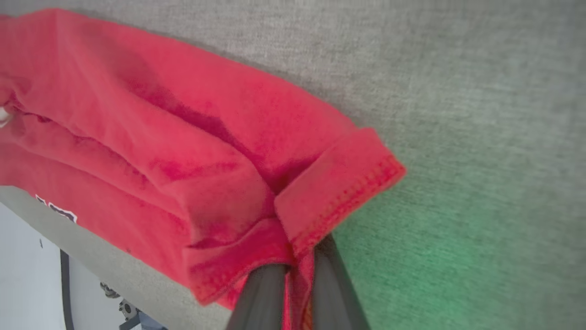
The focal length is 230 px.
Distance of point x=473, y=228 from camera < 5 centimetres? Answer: No.
